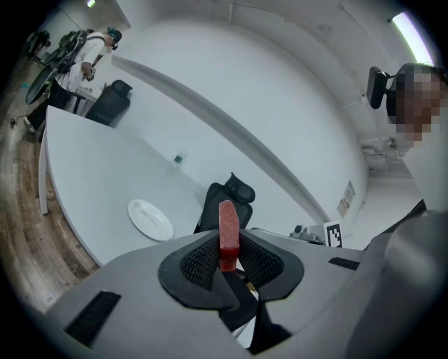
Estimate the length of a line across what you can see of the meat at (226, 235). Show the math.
Real span ≈ 2.0 cm
Edges: (219, 235), (239, 235)
Span in pixels = 239 - 219 = 20 px
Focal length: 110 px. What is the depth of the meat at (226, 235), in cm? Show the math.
Distance from the camera = focal length * real span / span in pixels = 110 * 2.0 / 20 = 11.0 cm
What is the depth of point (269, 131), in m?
0.916
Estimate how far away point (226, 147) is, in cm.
104.5
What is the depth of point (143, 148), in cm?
74.0
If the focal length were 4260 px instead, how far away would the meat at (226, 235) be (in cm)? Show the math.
Distance from the camera = focal length * real span / span in pixels = 4260 * 2.0 / 20 = 426.0 cm
